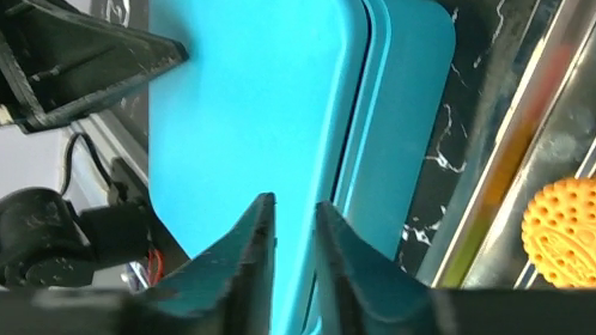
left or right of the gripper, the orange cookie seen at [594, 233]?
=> right
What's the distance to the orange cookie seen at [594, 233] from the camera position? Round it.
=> roughly 0.17 m
